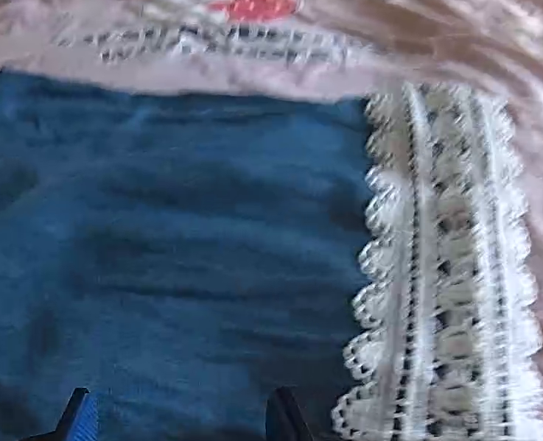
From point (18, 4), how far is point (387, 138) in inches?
18.49

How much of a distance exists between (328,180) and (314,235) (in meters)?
0.029

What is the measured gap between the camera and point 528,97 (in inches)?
9.95

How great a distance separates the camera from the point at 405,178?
18.3 cm

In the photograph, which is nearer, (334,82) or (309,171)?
(309,171)

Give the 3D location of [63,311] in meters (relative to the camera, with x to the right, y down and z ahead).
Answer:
(-0.077, 0.033, 0.153)

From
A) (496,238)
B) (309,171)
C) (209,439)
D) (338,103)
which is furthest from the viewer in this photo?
(338,103)

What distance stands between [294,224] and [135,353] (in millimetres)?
77

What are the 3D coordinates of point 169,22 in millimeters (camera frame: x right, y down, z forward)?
(-76, -168, 348)

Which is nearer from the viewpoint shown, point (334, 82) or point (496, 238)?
point (496, 238)

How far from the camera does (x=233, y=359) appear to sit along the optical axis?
0.467ft

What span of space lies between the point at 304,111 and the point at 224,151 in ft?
0.152

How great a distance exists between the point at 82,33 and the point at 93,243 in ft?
0.902

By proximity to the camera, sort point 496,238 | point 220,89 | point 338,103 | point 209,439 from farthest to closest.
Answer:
point 220,89 > point 338,103 > point 496,238 > point 209,439

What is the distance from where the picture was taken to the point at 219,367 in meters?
0.141

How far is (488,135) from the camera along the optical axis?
0.183 meters

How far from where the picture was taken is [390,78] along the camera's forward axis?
283mm

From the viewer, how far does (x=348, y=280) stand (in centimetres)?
16.0

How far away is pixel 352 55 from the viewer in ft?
1.016

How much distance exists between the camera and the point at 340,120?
21.3 cm

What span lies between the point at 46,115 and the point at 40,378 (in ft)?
0.555

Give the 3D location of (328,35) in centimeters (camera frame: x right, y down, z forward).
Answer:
(5.0, -14.5, 33.5)
